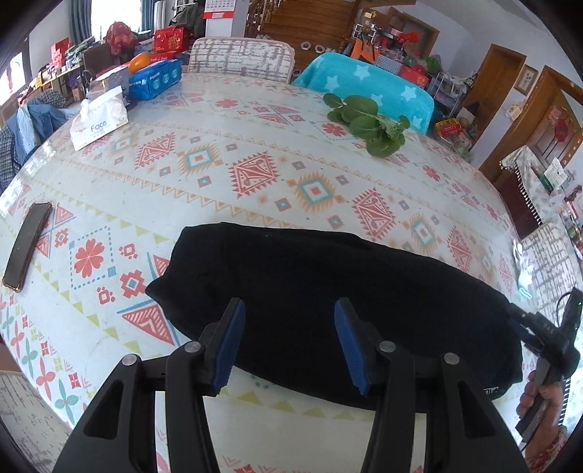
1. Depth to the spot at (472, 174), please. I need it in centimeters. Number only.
51.4
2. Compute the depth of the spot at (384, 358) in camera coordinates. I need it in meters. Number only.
0.069
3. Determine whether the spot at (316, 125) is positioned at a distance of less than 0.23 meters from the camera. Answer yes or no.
No
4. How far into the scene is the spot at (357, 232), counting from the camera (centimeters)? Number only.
28.1
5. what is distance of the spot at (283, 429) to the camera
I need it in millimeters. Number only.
151
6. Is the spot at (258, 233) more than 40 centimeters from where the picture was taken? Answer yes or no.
No
